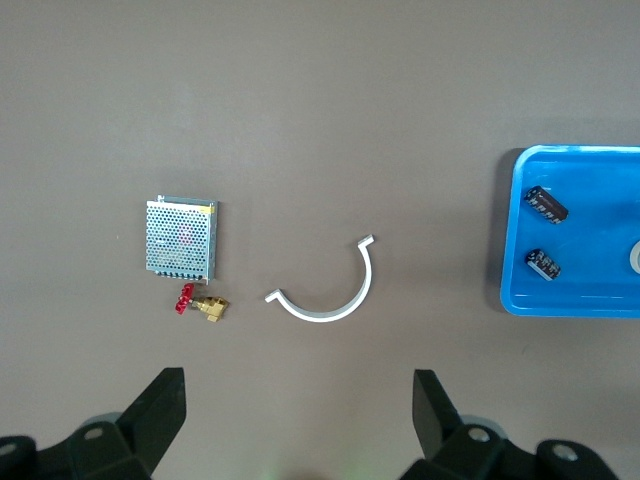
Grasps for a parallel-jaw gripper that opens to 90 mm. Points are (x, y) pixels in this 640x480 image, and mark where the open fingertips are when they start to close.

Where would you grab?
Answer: [[524, 273], [548, 251]]

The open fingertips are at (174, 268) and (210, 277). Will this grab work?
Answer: No

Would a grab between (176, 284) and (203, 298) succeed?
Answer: Yes

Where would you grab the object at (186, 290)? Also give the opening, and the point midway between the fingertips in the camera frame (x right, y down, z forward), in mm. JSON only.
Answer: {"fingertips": [[178, 292], [200, 297]], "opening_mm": 38, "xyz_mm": [-221, 85, 640]}

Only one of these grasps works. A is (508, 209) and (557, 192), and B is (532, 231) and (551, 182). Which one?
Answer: B

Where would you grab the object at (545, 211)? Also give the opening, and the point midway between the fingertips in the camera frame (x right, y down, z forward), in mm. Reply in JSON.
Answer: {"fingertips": [[523, 183], [554, 225]], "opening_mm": 85, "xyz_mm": [335, -61, 597]}

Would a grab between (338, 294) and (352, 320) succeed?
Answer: Yes

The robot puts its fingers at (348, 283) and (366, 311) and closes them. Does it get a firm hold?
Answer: Yes

